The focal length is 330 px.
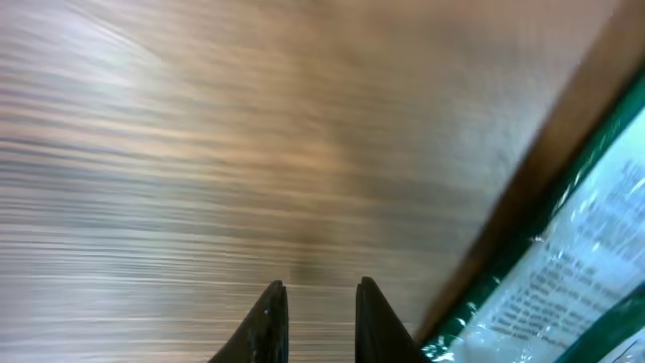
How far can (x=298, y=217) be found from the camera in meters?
0.11

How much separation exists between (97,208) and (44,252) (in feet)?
0.07

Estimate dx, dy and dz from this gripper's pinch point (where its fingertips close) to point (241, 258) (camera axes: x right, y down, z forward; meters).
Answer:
(-0.026, -0.008, 0.013)

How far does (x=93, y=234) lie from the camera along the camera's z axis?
0.10 metres

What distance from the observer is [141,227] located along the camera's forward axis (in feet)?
0.33

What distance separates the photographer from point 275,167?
0.10 m

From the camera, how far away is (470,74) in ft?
0.34

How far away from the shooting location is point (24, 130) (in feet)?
0.29

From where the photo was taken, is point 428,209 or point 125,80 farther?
point 428,209

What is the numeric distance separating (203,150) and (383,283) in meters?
0.08

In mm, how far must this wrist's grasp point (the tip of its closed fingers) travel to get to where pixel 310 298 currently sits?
24

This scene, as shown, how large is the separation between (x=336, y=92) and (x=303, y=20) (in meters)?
0.02

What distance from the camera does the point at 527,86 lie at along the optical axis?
0.11 m

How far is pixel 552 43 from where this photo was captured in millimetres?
107

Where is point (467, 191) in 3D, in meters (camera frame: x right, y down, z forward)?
(0.051, 0.003, 0.116)

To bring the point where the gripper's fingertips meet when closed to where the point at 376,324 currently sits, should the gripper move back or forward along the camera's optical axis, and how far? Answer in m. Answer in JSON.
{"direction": "back", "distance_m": 0.028}

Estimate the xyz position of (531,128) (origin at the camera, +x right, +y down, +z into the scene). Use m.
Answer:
(0.073, -0.019, 0.114)

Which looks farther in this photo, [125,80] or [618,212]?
[618,212]

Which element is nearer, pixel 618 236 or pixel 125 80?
pixel 125 80

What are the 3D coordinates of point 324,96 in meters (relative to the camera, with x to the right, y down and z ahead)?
(0.000, -0.026, 0.099)

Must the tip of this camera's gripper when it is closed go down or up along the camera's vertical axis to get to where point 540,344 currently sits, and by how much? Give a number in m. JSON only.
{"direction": "down", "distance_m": 0.029}

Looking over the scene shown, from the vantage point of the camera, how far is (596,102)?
11.6 cm

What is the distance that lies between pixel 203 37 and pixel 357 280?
9.3 cm

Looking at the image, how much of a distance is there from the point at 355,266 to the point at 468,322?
0.05 m

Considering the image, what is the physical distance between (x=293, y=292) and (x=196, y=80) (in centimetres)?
7.6
